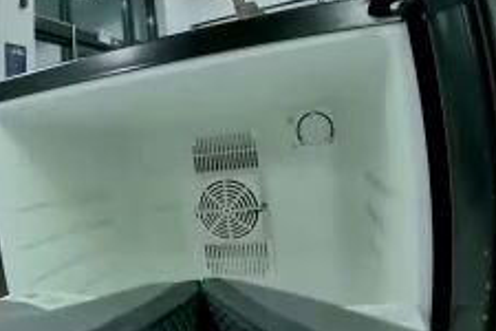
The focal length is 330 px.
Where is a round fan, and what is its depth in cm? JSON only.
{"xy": [232, 208], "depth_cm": 47.9}
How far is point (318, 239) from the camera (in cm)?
43.4
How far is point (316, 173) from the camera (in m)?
0.442
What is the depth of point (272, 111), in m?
0.465
